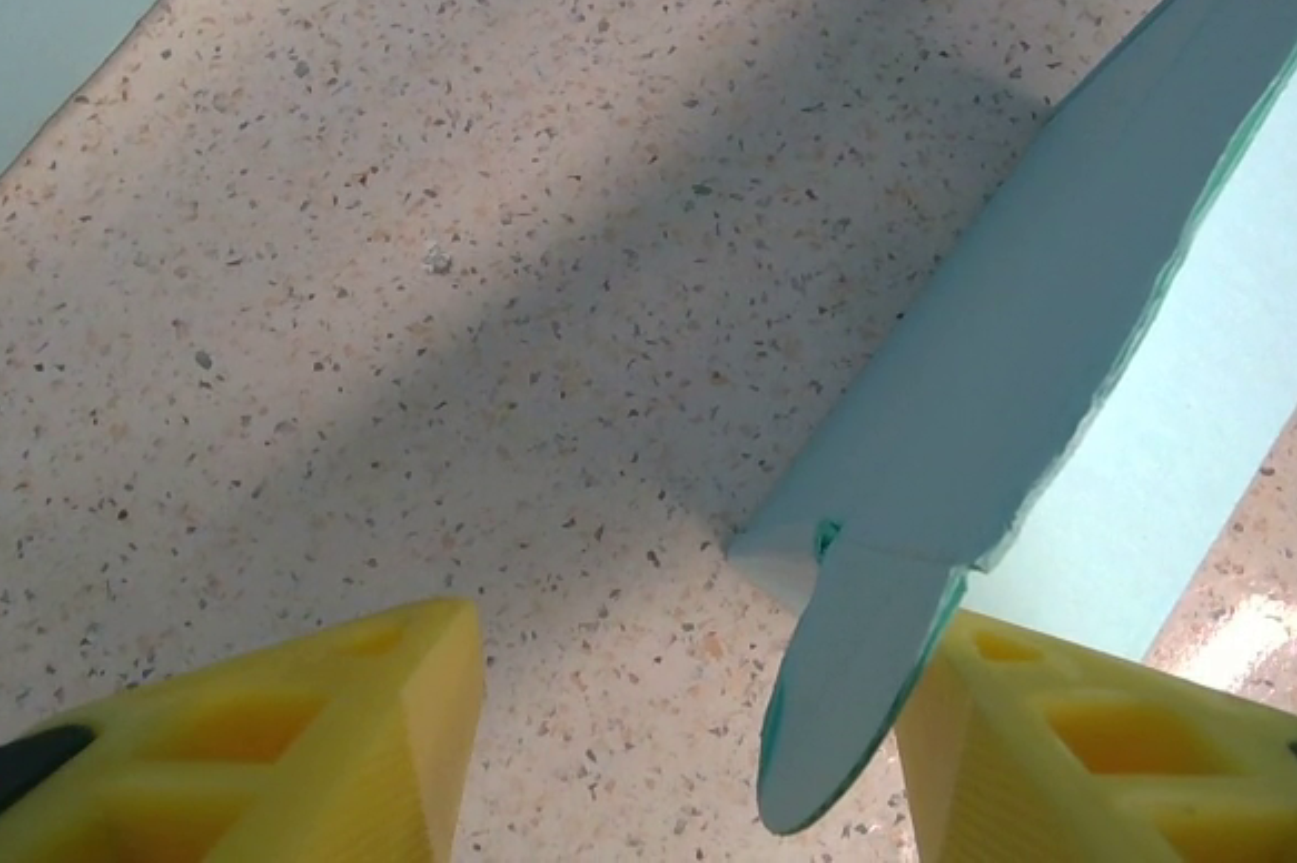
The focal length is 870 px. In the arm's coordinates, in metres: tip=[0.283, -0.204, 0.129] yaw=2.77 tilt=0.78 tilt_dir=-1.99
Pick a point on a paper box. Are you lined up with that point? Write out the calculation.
Paper box: at (1166, 361)
Going straight down, the gripper lands at: (666, 620)
Error right in the picture ≈ 0.065 m
Error up in the picture ≈ 0.036 m
Picture right, in the arm's axes = (cos(yaw), sin(yaw)) = (cos(2.77), sin(2.77)) = (-0.932, 0.363)
Picture up, in the arm's axes = (-sin(yaw), cos(yaw)) = (-0.363, -0.932)
Move = error right · picture right + error up · picture up = 0.065 · (-0.932, 0.363) + 0.036 · (-0.363, -0.932) = (-0.074, -0.010) m
Target = tip + move = (0.283, -0.204) + (-0.074, -0.010) = (0.209, -0.214) m
Length of the move = √((-0.074)² + (-0.010)²) = 0.075 m
Lined up (within 0.02 m)? 0.075 ≥ 0.02, so no
